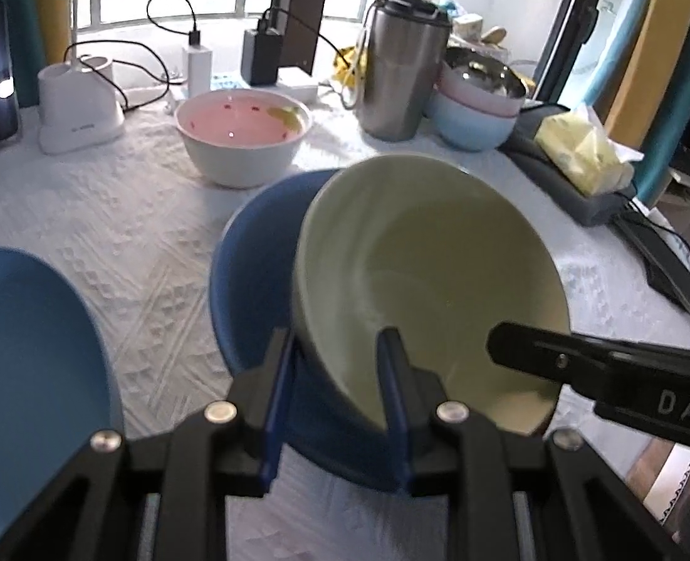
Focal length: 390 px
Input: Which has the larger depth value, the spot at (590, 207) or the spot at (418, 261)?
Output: The spot at (590, 207).
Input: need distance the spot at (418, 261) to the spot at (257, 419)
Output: 11.9 cm.
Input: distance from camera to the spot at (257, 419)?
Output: 7.9 cm.
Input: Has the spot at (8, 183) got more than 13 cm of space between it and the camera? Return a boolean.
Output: True
